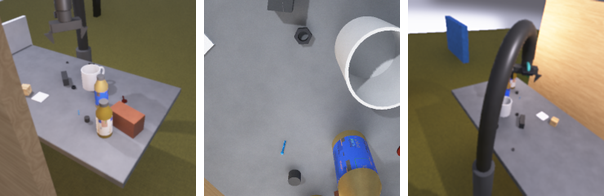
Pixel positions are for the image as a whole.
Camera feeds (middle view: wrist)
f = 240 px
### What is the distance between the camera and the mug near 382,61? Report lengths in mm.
304 mm.

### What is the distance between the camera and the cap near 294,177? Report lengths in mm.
372 mm.

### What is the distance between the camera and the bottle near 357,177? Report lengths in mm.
265 mm.

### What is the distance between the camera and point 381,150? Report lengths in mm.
372 mm.

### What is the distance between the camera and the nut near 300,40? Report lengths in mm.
290 mm.

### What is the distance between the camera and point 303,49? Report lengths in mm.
304 mm.

